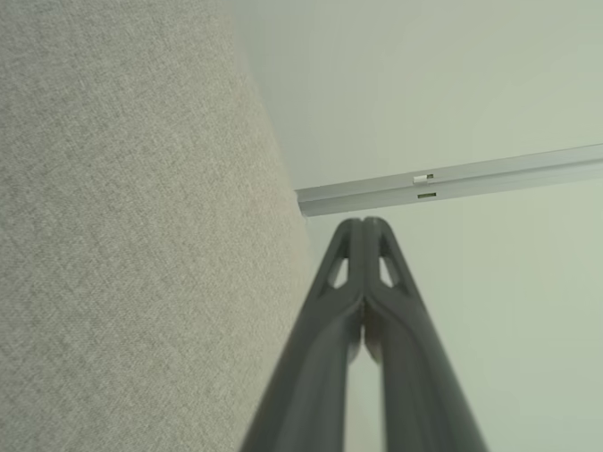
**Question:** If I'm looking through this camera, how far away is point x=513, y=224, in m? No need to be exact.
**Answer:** It's about 0.72 m away.

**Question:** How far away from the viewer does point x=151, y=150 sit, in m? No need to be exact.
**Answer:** I'd say 0.22 m.

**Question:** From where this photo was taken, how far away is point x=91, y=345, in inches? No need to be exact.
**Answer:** Its depth is about 7 in.

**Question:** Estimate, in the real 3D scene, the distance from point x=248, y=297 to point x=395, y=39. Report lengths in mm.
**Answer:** It comes to 447 mm.

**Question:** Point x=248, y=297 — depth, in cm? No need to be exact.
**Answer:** Looks like 30 cm.

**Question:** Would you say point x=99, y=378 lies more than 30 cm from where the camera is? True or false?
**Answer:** false

